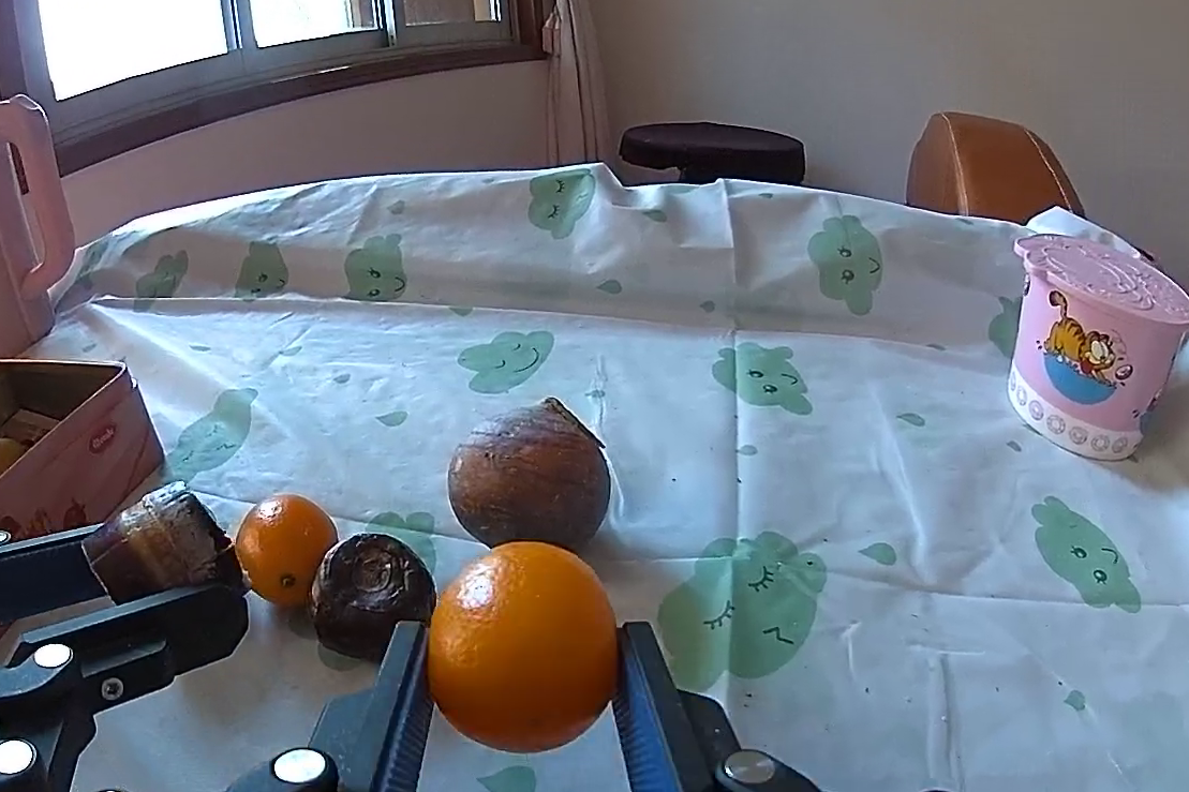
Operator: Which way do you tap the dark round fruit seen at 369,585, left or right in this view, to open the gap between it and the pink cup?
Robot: left
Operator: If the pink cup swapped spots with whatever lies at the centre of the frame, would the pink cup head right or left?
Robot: left
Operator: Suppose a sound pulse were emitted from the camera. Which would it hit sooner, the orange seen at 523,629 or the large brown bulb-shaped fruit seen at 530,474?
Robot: the orange
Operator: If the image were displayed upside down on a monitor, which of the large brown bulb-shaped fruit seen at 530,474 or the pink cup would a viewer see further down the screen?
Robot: the pink cup
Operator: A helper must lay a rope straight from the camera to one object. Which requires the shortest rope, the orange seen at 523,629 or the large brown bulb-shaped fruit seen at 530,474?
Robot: the orange
